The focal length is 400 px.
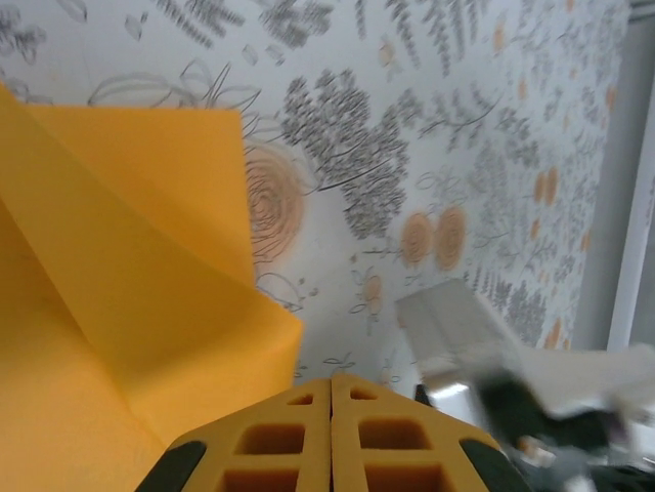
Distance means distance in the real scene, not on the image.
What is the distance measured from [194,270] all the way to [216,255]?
16 mm

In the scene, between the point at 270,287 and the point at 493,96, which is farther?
the point at 493,96

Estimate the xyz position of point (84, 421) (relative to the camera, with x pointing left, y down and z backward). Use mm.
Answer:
(61, 45, -102)

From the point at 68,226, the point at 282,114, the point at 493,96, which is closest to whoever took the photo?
the point at 68,226

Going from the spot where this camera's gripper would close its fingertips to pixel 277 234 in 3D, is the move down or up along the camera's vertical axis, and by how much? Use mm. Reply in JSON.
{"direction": "up", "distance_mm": 39}

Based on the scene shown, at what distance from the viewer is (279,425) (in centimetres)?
7.2

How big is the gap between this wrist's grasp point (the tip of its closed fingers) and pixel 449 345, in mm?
34

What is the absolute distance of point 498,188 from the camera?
290 mm

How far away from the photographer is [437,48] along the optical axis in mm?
201

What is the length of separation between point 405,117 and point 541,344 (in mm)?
391

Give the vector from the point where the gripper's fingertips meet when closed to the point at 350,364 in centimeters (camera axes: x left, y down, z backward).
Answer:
(-1.1, 2.0, -9.2)

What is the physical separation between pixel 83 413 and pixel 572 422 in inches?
4.65

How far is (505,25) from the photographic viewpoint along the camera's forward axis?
257 millimetres

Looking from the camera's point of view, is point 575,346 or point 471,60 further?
point 575,346

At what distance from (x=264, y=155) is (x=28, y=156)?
0.219ft

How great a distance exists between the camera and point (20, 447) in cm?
9.3

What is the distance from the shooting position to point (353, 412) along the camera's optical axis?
0.238 ft

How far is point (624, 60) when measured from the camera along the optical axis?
58.7 centimetres

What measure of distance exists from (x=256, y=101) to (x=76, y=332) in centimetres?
8.3

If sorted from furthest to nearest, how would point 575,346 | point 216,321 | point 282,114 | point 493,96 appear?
point 575,346 → point 493,96 → point 282,114 → point 216,321

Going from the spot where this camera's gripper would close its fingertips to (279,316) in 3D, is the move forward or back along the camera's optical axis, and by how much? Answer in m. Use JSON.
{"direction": "forward", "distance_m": 0.034}

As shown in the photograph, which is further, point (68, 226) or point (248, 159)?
point (248, 159)

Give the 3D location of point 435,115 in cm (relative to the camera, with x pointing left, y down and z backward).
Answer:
(-5.8, -6.8, -20.9)

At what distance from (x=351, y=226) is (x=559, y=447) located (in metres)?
0.105

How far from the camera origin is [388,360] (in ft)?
0.692

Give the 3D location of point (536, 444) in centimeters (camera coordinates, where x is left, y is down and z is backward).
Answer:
(-5.0, 4.6, -9.3)

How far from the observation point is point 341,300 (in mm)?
174
